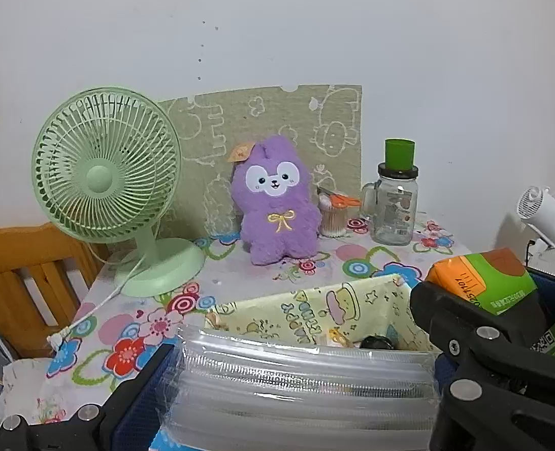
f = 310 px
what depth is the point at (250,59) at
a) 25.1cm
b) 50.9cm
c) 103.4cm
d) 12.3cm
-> b) 50.9cm
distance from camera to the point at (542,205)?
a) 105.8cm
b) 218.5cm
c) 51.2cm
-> c) 51.2cm
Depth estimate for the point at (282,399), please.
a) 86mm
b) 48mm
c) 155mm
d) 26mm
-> a) 86mm
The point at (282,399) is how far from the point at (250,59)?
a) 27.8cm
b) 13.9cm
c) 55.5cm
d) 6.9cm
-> c) 55.5cm
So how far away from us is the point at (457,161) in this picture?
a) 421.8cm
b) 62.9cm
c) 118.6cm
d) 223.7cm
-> b) 62.9cm
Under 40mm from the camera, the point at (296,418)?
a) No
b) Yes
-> a) No
